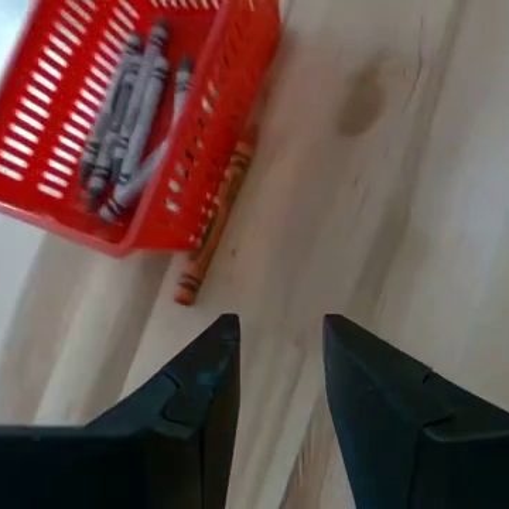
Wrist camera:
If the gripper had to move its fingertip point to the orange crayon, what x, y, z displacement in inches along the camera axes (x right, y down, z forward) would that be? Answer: (-0.4, -2.7, 4.0)
